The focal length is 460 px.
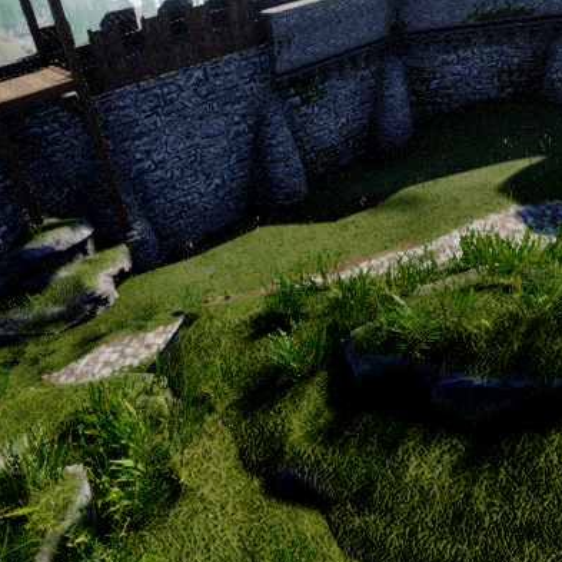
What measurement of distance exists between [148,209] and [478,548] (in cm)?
1737

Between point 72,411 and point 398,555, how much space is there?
12.1 ft

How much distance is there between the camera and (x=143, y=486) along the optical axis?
16.1 ft

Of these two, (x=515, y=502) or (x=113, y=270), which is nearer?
(x=515, y=502)

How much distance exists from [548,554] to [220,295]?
1190cm

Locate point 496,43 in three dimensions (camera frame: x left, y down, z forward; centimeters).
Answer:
(-1115, -1249, 2416)

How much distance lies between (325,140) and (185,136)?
877cm

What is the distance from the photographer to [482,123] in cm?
2418

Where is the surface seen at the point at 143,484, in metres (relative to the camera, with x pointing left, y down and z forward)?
(1.48, 2.11, 4.96)

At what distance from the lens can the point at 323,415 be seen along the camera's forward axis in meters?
5.58

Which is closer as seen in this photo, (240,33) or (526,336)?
(526,336)

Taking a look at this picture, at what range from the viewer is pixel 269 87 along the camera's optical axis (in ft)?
67.5

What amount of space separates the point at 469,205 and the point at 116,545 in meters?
17.1

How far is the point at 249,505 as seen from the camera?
5156 millimetres

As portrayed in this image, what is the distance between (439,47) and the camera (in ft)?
80.1

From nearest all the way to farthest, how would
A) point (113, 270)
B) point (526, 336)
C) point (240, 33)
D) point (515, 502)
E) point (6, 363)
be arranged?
point (515, 502)
point (526, 336)
point (6, 363)
point (113, 270)
point (240, 33)

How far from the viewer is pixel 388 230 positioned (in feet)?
60.6

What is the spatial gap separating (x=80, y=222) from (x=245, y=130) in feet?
29.1

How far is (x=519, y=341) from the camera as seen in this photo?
17.6ft

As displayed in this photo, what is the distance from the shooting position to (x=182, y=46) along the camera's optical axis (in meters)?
16.8

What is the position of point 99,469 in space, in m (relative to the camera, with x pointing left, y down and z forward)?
(1.95, 1.98, 4.93)

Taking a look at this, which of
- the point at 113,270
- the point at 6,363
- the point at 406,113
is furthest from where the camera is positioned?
the point at 406,113

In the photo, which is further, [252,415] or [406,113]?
[406,113]
